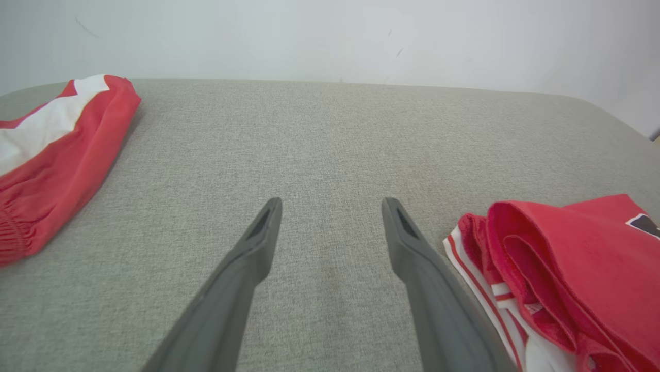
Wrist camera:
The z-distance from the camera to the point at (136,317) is 13 cm.
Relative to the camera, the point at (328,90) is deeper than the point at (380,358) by 21 cm.
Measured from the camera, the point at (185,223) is 17 cm away.
